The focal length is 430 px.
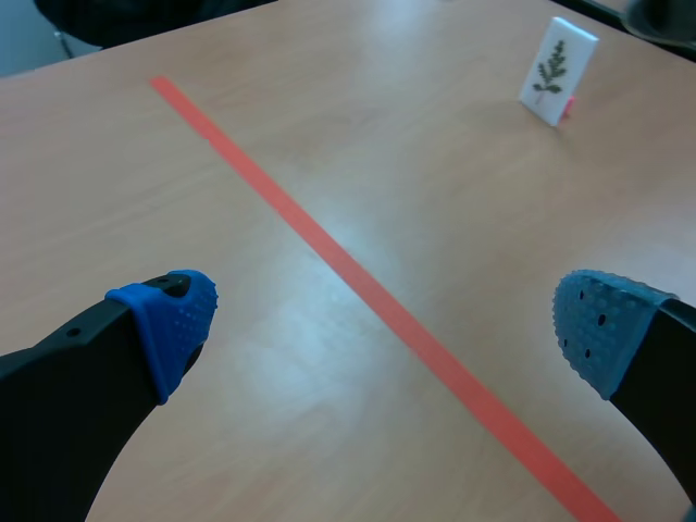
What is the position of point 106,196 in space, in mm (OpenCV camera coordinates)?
(-208, -62, 360)

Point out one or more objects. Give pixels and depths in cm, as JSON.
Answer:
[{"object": "printed many-leaflet sprig", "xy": [557, 67], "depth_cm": 43.9}]

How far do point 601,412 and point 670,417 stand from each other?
232mm

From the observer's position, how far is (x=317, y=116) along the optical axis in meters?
0.439

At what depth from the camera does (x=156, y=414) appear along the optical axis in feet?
0.850

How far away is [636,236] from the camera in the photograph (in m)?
0.365

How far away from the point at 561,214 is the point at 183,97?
1.292 feet

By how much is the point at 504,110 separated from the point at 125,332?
484 mm

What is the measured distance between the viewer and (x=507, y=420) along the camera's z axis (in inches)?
10.58

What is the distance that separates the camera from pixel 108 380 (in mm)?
79

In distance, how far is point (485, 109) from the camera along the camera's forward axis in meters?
0.472

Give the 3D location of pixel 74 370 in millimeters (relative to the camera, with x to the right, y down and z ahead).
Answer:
(-47, 17, 71)

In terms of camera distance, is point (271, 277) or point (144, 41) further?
point (144, 41)

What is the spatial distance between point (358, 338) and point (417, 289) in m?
0.060

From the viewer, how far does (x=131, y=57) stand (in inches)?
19.17

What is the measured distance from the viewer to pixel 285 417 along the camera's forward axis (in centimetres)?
26.4

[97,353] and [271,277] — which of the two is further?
[271,277]
